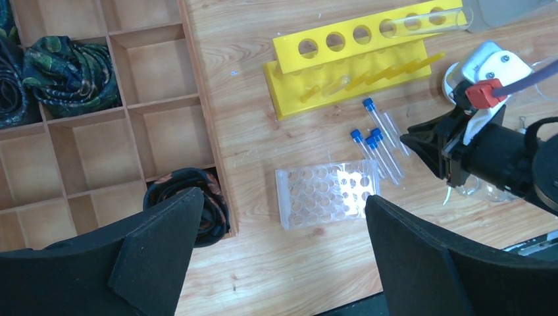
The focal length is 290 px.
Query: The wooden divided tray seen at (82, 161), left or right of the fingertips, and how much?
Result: 25.4 cm to the left, more or less.
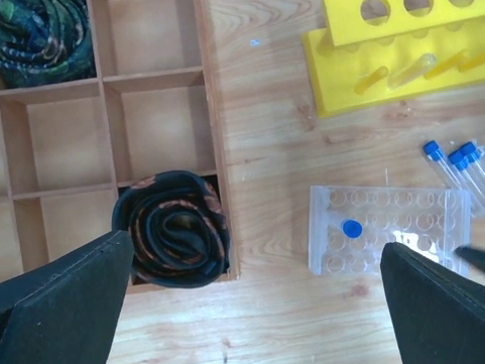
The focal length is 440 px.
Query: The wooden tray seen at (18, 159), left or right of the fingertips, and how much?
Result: 20.2 cm to the left, more or less.
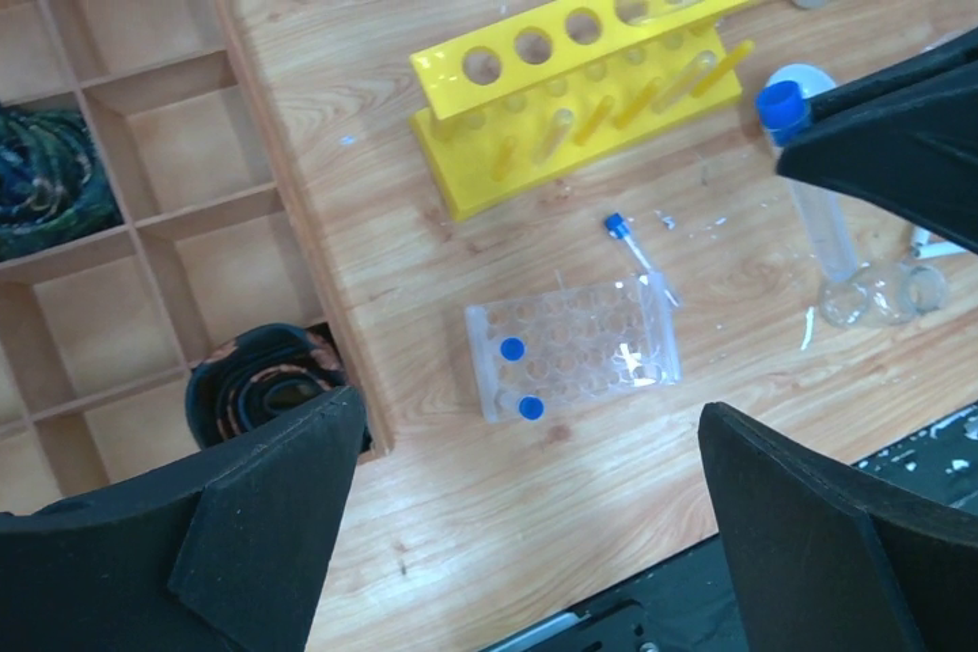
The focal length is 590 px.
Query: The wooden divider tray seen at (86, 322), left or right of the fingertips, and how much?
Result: 27.9 cm to the left, more or less.
